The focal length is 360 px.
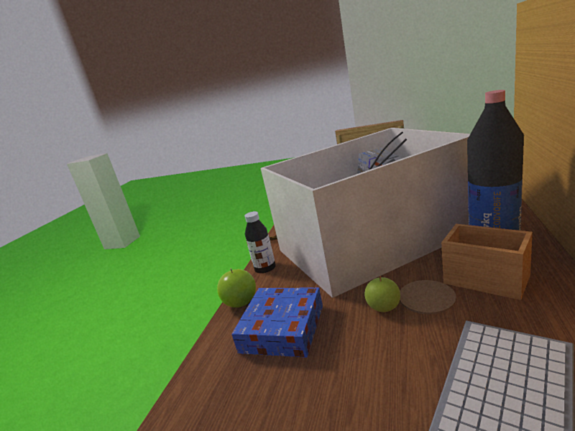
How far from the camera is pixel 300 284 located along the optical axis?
760 millimetres

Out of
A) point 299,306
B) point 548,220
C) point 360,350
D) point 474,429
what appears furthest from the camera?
point 548,220

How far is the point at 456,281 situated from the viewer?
0.650 meters

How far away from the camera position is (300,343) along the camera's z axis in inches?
21.94

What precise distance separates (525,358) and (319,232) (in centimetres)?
34.4

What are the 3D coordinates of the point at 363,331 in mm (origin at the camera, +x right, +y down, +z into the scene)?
(124, 190, 595)

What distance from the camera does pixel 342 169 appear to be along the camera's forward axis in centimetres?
92.8

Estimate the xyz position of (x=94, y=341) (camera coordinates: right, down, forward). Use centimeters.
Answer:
(-117.2, 76.6, 220.2)

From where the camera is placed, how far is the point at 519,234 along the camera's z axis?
0.616 meters

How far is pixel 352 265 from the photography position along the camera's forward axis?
69.5cm

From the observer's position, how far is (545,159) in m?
0.755

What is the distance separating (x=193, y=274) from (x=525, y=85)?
240.3 cm

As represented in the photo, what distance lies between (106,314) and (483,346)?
99.56 inches

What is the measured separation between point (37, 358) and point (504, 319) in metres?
2.521

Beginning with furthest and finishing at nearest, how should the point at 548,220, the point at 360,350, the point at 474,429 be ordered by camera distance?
the point at 548,220 → the point at 360,350 → the point at 474,429

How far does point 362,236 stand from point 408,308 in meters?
0.151

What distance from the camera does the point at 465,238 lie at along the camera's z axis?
68.1 cm

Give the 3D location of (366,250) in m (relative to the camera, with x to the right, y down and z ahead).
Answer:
(0.152, 0.067, 0.699)

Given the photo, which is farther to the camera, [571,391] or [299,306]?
[299,306]

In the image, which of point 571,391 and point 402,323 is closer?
point 571,391

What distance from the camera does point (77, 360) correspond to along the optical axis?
81.40 inches

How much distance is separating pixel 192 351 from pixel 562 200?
2.428 feet
